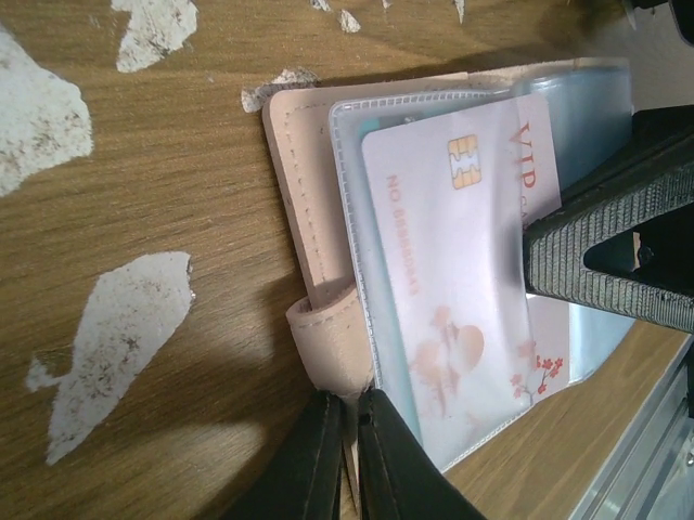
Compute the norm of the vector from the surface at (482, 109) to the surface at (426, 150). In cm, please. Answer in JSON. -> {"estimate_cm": 1.9}
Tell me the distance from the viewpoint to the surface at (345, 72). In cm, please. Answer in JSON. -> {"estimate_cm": 9.6}
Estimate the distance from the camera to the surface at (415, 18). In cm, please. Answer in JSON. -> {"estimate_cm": 11.0}
